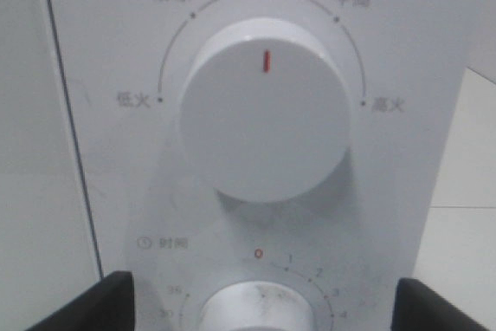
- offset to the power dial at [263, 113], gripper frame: left 0.2 centimetres, up 5.6 centimetres and back 1.3 centimetres
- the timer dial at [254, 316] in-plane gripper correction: left 0.4 centimetres and down 0.3 centimetres
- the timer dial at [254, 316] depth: 12.0 centimetres
